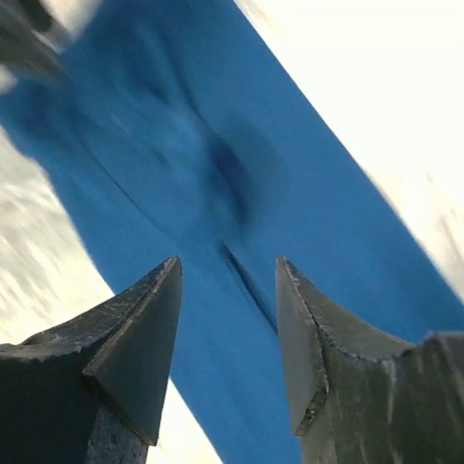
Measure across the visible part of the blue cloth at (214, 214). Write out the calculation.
Actual size ≈ 20.5 cm
Endpoints: (113, 289), (328, 130)
Apparent size = sqrt((328 - 113)^2 + (289 - 130)^2) = 267 px
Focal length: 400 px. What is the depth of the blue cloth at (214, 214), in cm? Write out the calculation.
Depth = focal length * actual size / apparent size = 400 * 20.5 / 267 = 30.7 cm
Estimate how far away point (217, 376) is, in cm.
29.9
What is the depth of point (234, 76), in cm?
29.3
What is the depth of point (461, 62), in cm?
25.1
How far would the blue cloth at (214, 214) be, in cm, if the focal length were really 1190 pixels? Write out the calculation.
Depth = focal length * actual size / apparent size = 1190 * 20.5 / 267 = 91.4 cm
